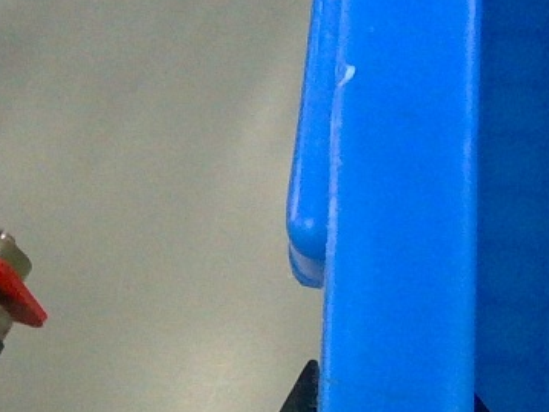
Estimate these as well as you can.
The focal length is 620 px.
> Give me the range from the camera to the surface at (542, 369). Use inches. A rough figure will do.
8
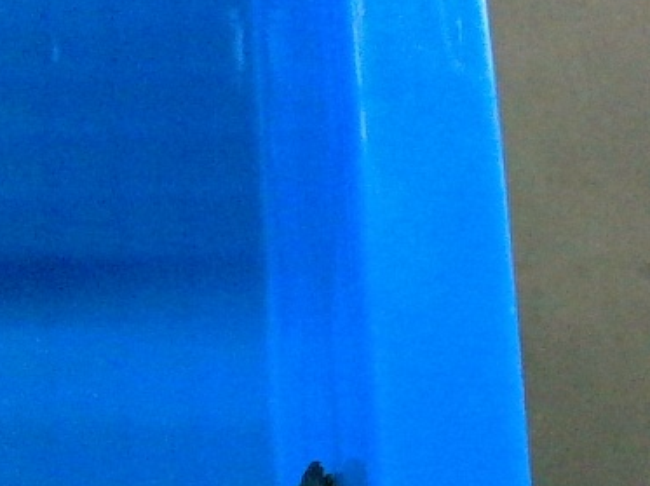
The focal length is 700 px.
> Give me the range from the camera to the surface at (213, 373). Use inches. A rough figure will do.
9
